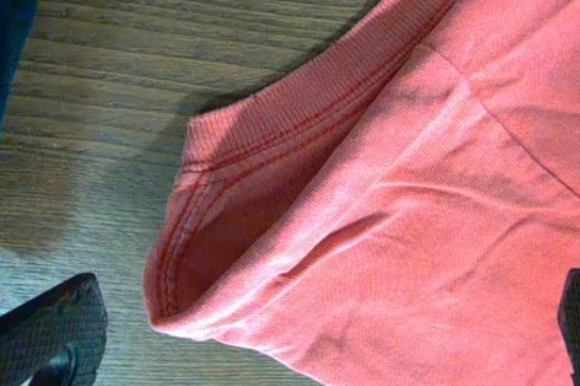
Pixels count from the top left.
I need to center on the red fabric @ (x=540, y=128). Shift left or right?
Easy: right.
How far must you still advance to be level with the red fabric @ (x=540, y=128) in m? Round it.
That'd be 0.08 m.
